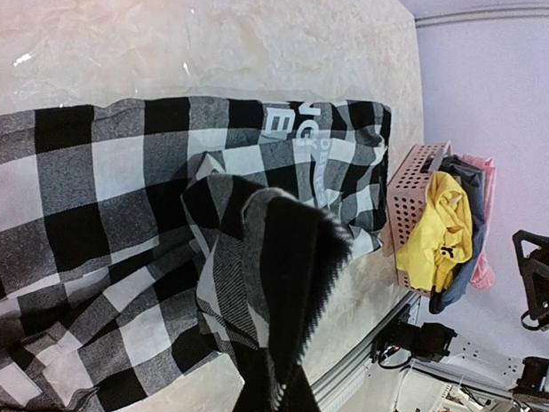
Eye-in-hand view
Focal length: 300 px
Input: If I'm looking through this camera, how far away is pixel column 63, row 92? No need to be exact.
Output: 6 inches from the camera.
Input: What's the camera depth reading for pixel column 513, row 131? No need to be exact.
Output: Maybe 22 inches.
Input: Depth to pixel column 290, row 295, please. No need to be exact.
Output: It's 3 inches away.
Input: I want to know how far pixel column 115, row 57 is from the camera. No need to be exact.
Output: 7 inches or so.
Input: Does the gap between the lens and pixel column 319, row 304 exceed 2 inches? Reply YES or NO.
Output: YES
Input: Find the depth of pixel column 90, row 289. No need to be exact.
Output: Its depth is about 7 inches.
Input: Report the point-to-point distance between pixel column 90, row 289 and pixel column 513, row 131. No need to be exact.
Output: Around 33 inches.
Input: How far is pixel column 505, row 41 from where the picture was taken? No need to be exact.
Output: 20 inches from the camera.
